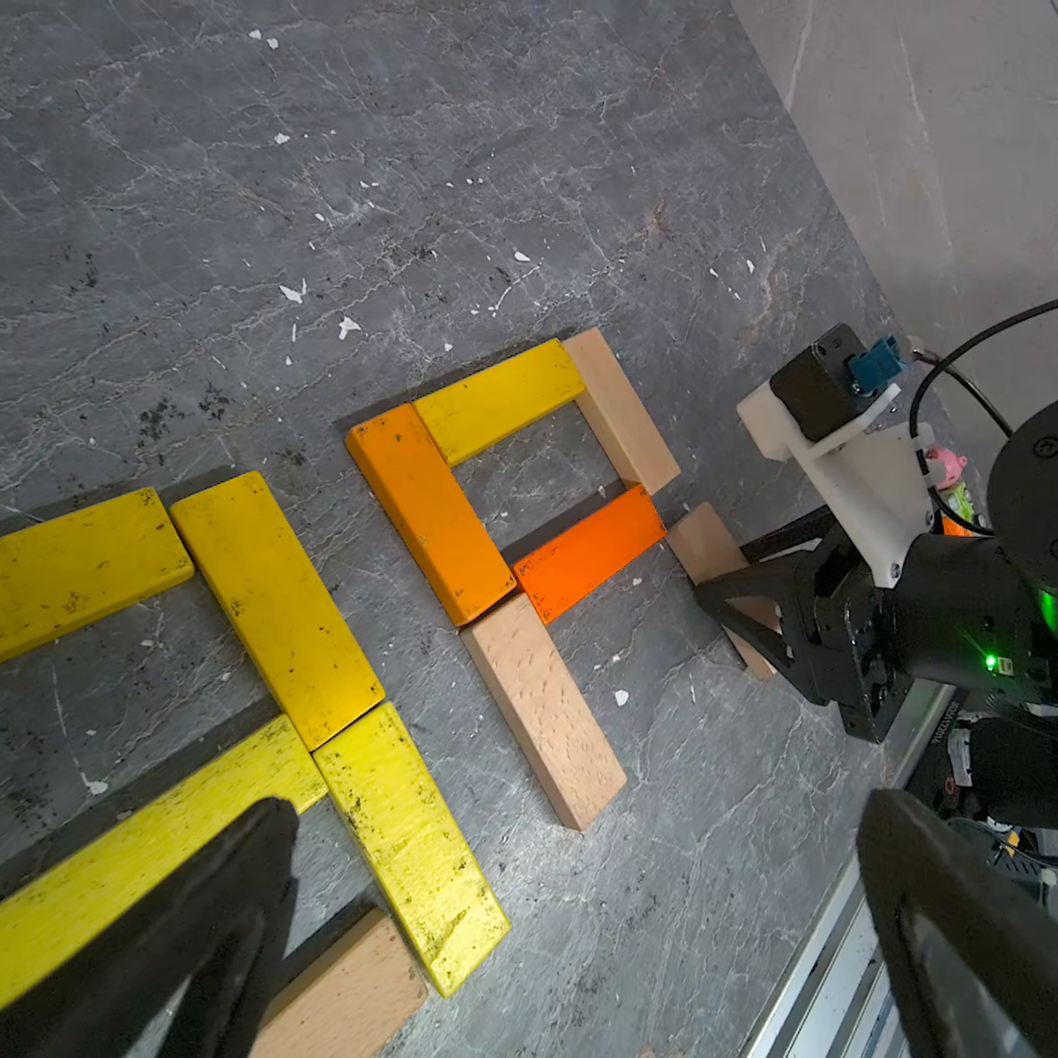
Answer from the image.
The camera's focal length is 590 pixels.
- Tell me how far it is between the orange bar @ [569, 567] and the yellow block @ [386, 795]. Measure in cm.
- 11.4cm
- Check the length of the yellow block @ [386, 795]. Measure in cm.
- 8.9cm
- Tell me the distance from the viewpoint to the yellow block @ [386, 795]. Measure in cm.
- 20.4cm
